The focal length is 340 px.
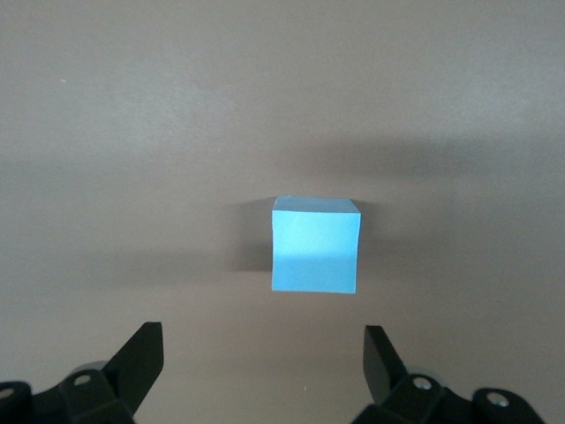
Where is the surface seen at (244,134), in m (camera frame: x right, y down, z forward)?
(-0.034, -0.066, 0.280)

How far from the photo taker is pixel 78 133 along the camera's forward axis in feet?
0.924

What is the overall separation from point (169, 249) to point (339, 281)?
15.4 centimetres

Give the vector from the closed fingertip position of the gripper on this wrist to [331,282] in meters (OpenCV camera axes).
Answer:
(0.043, -0.016, 0.077)

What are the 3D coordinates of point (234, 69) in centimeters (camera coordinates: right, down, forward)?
(-4.0, -11.6, 26.9)

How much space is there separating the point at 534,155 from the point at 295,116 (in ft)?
0.657

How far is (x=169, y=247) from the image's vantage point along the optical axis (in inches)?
11.88

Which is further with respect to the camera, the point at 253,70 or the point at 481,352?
the point at 481,352

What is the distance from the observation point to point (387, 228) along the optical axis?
0.295 m

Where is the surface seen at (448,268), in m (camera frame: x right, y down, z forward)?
(0.144, 0.047, 0.302)

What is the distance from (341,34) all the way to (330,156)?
94 millimetres

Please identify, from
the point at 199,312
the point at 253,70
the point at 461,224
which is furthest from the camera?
the point at 199,312

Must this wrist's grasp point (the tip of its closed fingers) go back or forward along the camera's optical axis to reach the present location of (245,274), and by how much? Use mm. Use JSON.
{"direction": "forward", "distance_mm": 142}

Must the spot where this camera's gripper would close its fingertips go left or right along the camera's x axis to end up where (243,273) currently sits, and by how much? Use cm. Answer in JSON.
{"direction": "left", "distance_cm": 2.7}

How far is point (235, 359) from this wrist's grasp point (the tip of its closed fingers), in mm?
181

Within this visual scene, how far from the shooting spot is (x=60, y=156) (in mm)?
286

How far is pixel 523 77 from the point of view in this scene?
0.268 metres

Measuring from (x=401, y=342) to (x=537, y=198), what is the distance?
17.2 centimetres

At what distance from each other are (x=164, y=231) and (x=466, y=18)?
29.7 centimetres

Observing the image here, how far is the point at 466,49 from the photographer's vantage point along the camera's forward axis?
264mm

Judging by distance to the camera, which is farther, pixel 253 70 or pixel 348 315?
pixel 348 315

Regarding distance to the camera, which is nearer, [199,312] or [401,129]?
[401,129]

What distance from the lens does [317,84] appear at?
271 millimetres

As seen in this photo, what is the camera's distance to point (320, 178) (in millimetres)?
287

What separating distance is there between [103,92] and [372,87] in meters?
0.216

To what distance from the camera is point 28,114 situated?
0.914 feet

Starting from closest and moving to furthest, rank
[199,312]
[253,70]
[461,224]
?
[253,70] → [461,224] → [199,312]
